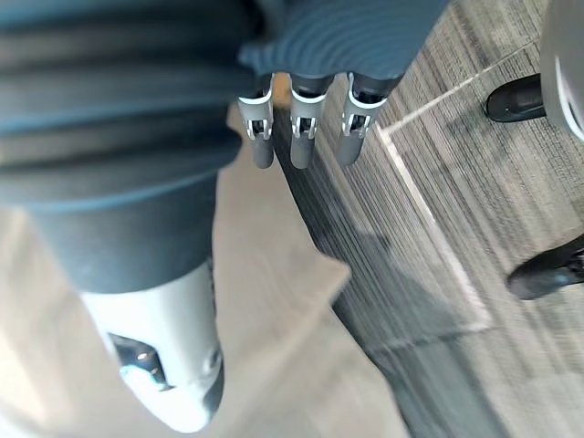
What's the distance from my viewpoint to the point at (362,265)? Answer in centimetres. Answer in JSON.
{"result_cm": 67.2}
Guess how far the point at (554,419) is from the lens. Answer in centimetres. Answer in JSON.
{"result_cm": 55.1}
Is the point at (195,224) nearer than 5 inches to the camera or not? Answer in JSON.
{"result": true}
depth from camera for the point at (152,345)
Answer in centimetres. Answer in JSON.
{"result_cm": 7.3}
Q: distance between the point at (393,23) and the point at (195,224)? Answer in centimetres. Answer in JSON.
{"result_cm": 6.5}
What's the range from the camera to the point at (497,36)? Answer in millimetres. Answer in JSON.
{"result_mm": 474}
